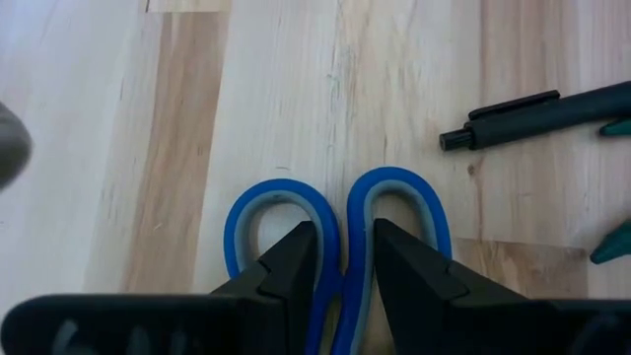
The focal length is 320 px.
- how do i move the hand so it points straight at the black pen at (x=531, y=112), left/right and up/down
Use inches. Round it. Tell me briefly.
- 2 inches to the right and 2 inches up.
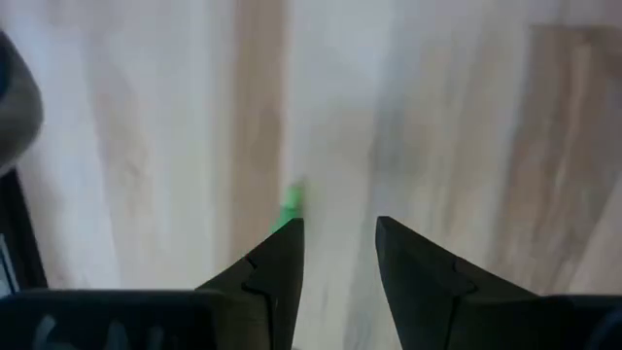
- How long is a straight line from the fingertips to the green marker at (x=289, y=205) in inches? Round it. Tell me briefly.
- Something like 2 inches.
